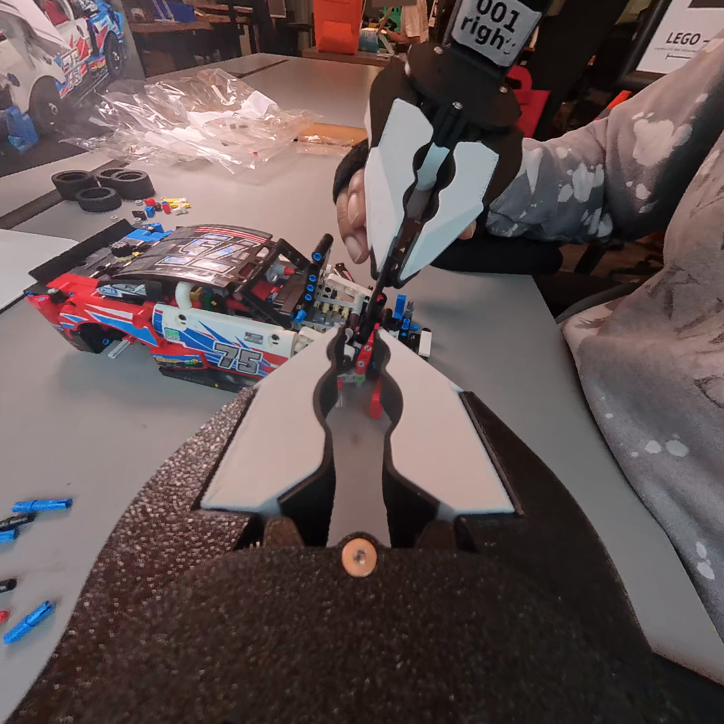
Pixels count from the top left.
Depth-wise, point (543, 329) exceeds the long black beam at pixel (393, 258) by 15.2 cm.
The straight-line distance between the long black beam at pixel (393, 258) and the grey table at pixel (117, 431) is 19.8 cm.
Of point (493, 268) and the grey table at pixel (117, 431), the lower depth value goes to the grey table at pixel (117, 431).
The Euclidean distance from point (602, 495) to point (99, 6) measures 86.2 cm.
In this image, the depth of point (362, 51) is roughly 236.0 cm.
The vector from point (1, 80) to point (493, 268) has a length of 65.7 cm.
